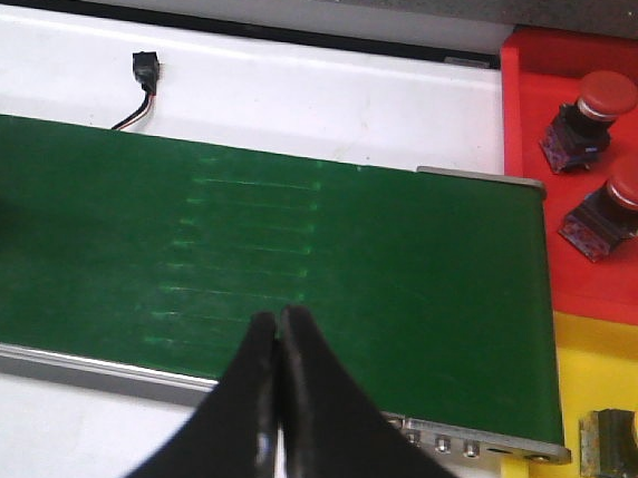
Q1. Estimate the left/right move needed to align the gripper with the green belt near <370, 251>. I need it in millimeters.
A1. 49 mm right

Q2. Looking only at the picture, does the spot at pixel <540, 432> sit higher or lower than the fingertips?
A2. lower

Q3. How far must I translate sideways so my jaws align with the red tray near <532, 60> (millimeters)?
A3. 207 mm right

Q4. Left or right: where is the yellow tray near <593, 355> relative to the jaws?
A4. right

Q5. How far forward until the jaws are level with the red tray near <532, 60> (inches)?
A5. 14.9 in

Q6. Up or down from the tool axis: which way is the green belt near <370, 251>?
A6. down

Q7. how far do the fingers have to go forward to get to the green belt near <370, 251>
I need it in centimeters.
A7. 18.8 cm

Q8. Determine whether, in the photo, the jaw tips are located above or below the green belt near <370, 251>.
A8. below

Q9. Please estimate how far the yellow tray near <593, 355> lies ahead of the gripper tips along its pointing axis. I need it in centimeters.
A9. 19.3 cm

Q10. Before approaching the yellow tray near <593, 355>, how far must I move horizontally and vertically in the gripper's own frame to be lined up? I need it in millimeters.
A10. 192 mm right / 139 mm down

